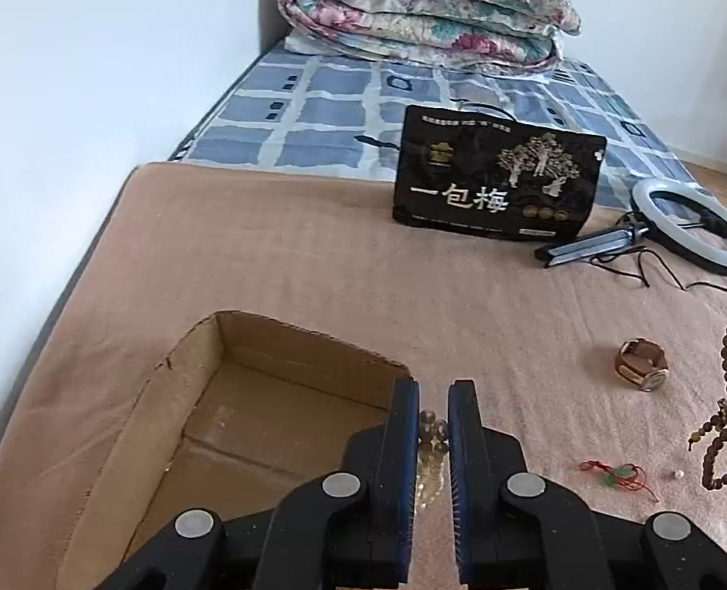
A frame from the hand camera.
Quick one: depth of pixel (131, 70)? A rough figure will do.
~504mm.

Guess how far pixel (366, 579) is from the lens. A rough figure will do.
~70mm.

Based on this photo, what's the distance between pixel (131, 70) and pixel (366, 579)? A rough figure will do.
~624mm.

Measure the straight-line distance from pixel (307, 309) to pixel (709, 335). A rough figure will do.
~474mm.

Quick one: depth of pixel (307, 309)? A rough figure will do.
~453mm.

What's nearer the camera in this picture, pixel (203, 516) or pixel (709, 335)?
Pixel (203, 516).

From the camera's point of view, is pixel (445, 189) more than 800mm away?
No.

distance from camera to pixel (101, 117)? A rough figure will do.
~464mm.

